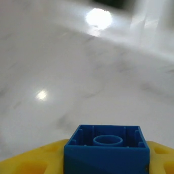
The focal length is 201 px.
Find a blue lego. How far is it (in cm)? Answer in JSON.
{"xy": [106, 154], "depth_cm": 7.4}
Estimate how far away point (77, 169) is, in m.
0.07
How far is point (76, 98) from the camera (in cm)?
21.7
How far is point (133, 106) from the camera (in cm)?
20.3
